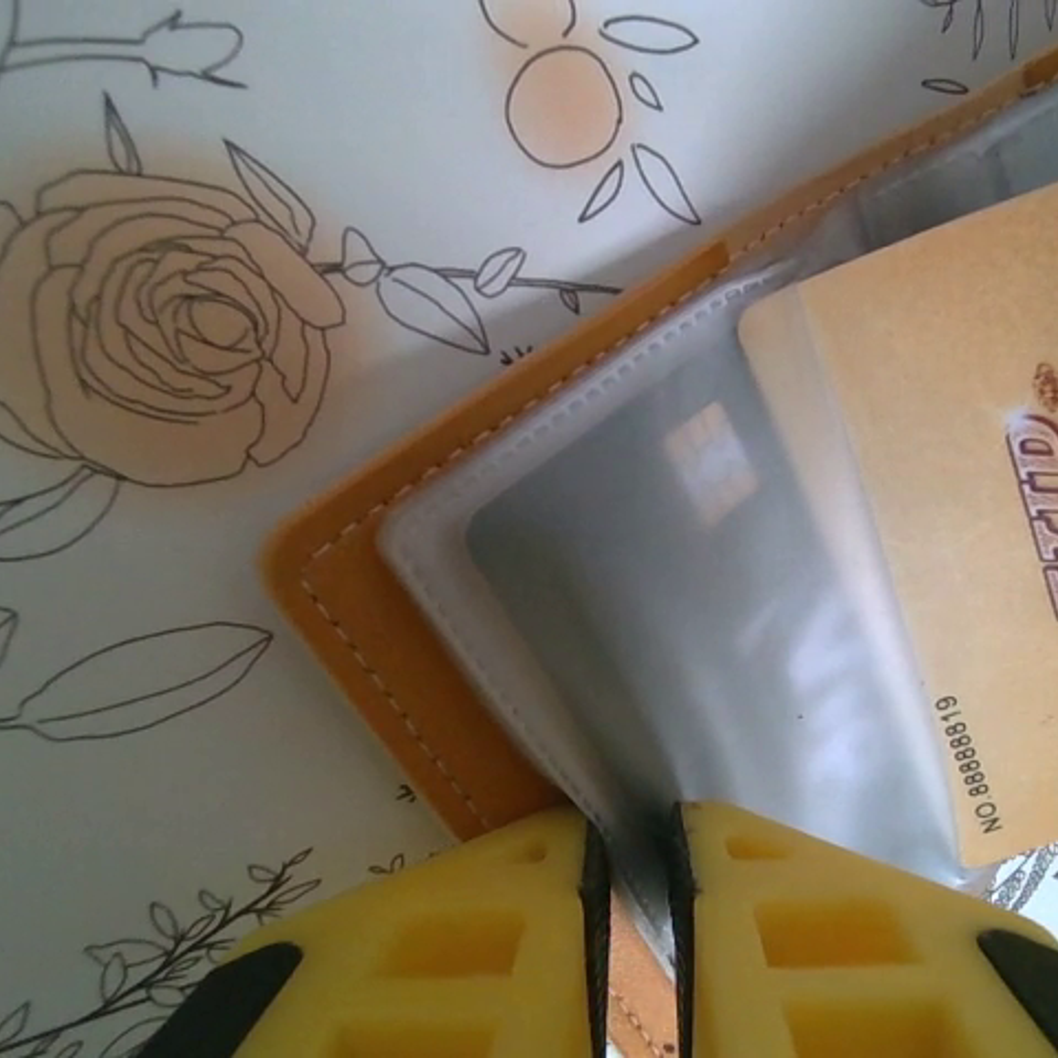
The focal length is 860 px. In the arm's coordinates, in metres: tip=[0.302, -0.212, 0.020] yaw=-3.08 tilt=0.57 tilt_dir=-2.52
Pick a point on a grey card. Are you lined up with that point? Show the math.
Grey card: pixel (679, 472)
Going straight down, the gripper lands at: (636, 844)
Offset right in the image ≈ 0.007 m
Offset up in the image ≈ 0.041 m
Image right, in the arm's axes = (cos(yaw), sin(yaw)) = (cos(-3.08), sin(-3.08)) = (-0.998, -0.062)
Image up, in the arm's axes = (-sin(yaw), cos(yaw)) = (0.062, -0.998)
Move = offset right × image right + offset up × image up = 0.007 × (-0.998, -0.062) + 0.041 × (0.062, -0.998) = (-0.004, -0.041) m
Target = tip + move = (0.302, -0.212) + (-0.004, -0.041) = (0.298, -0.253) m
Distance to move = √((-0.004)² + (-0.041)²) = 0.041 m
Lined up (within 0.02 m)? 0.041 ≥ 0.02, so no
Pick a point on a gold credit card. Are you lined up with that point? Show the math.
Gold credit card: pixel (1010, 508)
Going straight down, the gripper lands at: (636, 844)
Offset right in the image ≈ 0.040 m
Offset up in the image ≈ 0.036 m
Image right, in the arm's axes = (cos(yaw), sin(yaw)) = (cos(-3.08), sin(-3.08)) = (-0.998, -0.062)
Image up, in the arm's axes = (-sin(yaw), cos(yaw)) = (0.062, -0.998)
Move = offset right × image right + offset up × image up = 0.040 × (-0.998, -0.062) + 0.036 × (0.062, -0.998) = (-0.038, -0.038) m
Target = tip + move = (0.302, -0.212) + (-0.038, -0.038) = (0.264, -0.250) m
Distance to move = √((-0.038)² + (-0.038)²) = 0.054 m
Lined up (within 0.02 m)? 0.054 ≥ 0.02, so no
